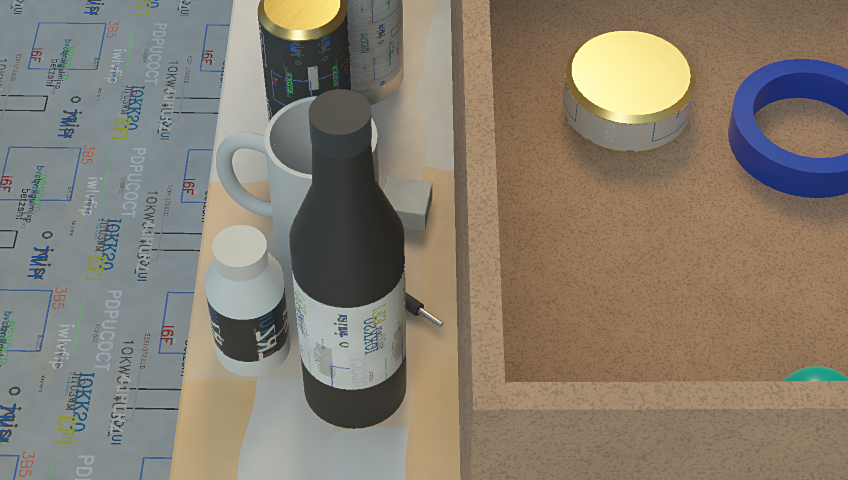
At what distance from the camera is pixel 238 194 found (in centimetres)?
102.2

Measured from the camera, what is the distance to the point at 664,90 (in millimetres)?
1075

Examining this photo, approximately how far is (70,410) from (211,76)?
1.945 feet

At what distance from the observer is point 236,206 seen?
41.84 inches

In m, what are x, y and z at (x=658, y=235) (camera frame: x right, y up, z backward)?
(0.147, 0.003, -1.044)

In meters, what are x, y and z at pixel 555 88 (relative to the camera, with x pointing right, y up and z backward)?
(0.089, 0.102, -1.125)

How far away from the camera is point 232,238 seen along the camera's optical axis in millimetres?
924

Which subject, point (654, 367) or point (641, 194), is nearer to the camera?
point (654, 367)

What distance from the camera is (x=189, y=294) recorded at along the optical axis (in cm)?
217.5

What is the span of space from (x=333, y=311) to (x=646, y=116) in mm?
292

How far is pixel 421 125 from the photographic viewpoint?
1107mm

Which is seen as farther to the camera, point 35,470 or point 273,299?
point 35,470

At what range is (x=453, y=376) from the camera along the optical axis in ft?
3.214

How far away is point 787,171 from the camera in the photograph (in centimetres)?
105.1

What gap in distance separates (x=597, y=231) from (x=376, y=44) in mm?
187

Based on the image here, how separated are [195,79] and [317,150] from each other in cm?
165.5

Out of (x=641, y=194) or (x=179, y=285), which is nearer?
(x=641, y=194)

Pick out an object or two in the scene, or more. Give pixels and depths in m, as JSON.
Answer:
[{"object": "can", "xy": [628, 91], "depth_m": 1.074}, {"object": "bottle", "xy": [348, 273], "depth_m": 0.848}]
